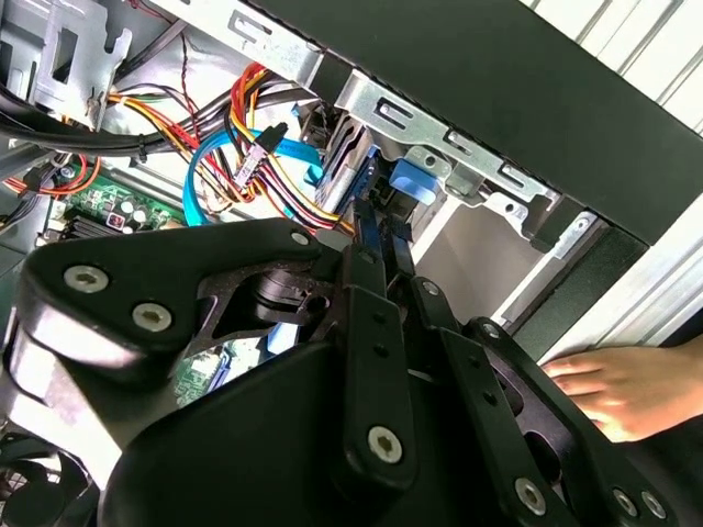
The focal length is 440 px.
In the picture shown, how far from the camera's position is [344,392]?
7.2cm

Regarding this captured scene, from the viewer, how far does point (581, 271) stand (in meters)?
0.16

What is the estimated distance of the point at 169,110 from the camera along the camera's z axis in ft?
0.90

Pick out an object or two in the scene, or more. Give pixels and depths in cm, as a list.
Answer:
- blue carrier (412, 181): 15.3 cm

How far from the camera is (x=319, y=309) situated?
4.57 inches

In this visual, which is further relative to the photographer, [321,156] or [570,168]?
[321,156]

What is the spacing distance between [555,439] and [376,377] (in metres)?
0.05

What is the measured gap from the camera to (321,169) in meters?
0.22

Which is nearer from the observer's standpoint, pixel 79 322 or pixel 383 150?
pixel 79 322

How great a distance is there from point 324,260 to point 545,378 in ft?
0.21

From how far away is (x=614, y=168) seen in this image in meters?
0.14

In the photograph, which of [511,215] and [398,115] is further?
[511,215]

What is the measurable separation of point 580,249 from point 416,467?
0.411 feet

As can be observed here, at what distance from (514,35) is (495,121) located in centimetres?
2.4

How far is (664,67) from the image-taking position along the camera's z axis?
29.3cm

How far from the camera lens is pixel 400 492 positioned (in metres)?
0.06

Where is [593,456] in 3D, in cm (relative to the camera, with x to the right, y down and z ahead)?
(4.9, 3.9, 8.6)

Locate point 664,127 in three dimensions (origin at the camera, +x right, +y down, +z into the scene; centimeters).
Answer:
(9.8, -4.2, 13.5)
